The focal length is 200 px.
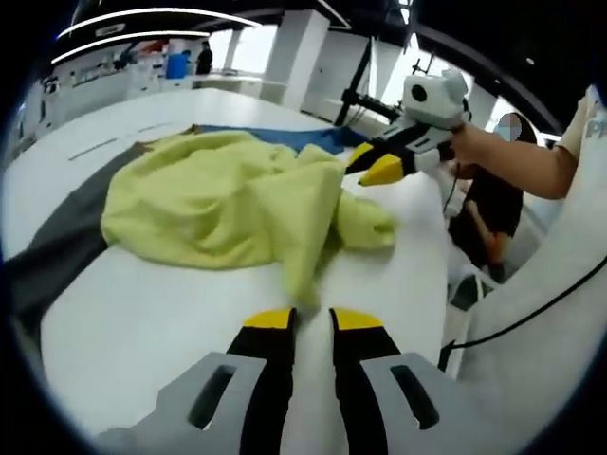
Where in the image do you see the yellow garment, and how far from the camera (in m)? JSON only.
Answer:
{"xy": [218, 204], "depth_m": 0.146}

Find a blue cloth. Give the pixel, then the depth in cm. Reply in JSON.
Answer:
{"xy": [303, 138], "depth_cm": 39.9}

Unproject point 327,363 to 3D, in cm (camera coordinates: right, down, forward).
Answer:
(1.0, 8.5, 10.1)

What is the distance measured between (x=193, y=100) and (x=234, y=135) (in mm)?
455

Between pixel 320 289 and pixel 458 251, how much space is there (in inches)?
31.63

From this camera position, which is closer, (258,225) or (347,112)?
(258,225)

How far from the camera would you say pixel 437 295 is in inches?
6.65

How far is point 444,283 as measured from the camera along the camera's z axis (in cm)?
18.5

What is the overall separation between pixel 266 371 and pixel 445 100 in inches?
11.07

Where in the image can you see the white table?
(142,332)

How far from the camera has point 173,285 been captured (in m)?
0.106

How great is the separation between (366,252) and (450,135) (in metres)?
0.178

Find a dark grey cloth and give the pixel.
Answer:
[66,242]

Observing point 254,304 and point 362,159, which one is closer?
point 254,304

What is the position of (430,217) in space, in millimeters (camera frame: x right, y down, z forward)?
(203, -10, 302)

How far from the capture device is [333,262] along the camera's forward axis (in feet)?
0.550

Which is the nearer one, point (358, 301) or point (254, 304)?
point (254, 304)

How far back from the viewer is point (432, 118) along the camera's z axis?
19.1 cm

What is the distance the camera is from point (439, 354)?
0.385 ft

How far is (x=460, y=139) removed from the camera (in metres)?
0.195

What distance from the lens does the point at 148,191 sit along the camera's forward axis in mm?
158
